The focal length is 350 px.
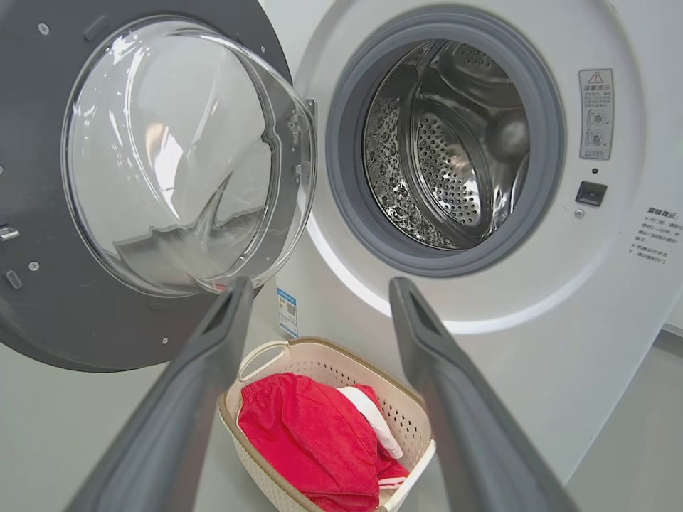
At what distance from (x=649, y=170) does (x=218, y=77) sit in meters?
0.38

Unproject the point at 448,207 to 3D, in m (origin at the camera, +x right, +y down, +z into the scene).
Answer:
(0.244, -0.112, 0.844)

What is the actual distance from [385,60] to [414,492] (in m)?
0.61

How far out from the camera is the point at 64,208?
24.8cm

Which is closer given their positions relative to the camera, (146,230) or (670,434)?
(146,230)

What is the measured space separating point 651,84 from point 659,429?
2.213 ft

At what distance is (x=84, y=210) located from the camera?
261mm

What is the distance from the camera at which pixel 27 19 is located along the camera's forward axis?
21.0cm

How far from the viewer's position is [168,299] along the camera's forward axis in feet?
1.15

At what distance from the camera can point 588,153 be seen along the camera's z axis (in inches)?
13.60

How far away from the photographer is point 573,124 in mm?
346

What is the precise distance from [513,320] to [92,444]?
676 millimetres

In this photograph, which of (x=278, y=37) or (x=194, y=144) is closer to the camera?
(x=194, y=144)

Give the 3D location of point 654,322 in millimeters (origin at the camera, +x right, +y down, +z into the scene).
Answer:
(283, 61, 332)

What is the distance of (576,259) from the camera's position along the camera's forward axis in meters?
0.37

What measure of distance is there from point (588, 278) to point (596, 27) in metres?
0.22

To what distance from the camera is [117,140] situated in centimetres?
26.5

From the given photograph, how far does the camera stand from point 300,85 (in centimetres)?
54.2

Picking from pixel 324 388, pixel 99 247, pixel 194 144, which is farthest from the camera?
pixel 324 388

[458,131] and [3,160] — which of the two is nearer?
[3,160]

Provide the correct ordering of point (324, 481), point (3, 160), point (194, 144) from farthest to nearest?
point (324, 481) → point (194, 144) → point (3, 160)

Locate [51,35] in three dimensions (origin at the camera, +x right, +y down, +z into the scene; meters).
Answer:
(-0.197, -0.151, 0.224)

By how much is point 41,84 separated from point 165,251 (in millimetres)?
148
